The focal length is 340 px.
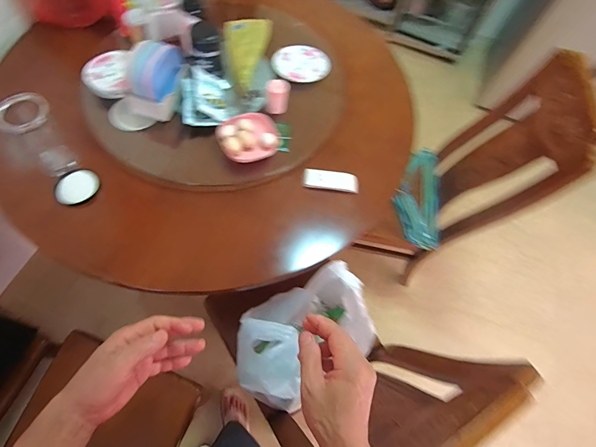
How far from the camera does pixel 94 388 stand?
335 millimetres

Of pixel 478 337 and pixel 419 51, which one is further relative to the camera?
pixel 419 51

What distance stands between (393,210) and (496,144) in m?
0.366

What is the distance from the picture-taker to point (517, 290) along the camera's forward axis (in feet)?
5.950

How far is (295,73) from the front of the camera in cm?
101.6

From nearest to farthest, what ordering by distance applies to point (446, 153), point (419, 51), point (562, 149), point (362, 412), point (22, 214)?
1. point (362, 412)
2. point (22, 214)
3. point (562, 149)
4. point (446, 153)
5. point (419, 51)

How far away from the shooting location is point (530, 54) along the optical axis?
1728 mm

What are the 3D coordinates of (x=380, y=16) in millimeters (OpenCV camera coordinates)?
(529, -1358, 2299)

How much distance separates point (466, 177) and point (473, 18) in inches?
57.54

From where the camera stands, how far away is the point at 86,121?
2.851 feet

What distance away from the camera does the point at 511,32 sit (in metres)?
2.206

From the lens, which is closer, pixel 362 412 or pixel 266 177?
pixel 362 412

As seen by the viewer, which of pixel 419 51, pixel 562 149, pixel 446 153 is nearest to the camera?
pixel 562 149

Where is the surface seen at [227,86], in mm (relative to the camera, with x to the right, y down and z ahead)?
(-209, -399, 976)

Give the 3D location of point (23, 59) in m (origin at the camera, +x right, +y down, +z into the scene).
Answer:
(-0.873, -0.522, 1.000)

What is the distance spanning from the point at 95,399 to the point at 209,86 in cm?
81.7

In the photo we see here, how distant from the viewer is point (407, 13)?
2.240 meters

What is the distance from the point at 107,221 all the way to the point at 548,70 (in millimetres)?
1234

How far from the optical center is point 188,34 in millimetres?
886

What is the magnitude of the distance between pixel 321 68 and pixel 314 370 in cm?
93.7

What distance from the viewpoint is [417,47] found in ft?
8.005

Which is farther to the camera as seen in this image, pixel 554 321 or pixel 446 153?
pixel 554 321

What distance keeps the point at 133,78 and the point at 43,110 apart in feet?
0.709
